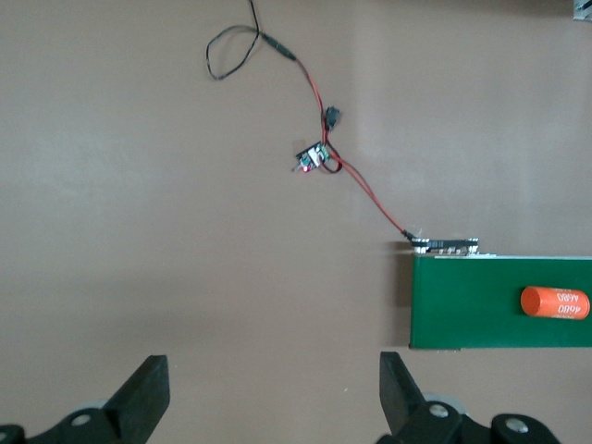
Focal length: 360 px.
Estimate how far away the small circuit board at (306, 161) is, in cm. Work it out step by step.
Actual span ≈ 6.5 cm
Edge pixels: (293, 169), (326, 150)
Apparent span = √((326 − 293)² + (169 − 150)²) = 38 px
Depth = focal length × actual span ÷ apparent span = 360 × 6.5 ÷ 38 = 61.6 cm
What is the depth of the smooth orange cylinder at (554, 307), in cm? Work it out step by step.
Actual span ≈ 4.5 cm
Edge pixels: (554, 318), (556, 289)
Apparent span = √((556 − 554)² + (318 − 289)²) = 29 px
Depth = focal length × actual span ÷ apparent span = 360 × 4.5 ÷ 29 = 55.9 cm
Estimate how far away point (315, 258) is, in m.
0.631
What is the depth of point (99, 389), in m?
0.623
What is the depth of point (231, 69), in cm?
60.9
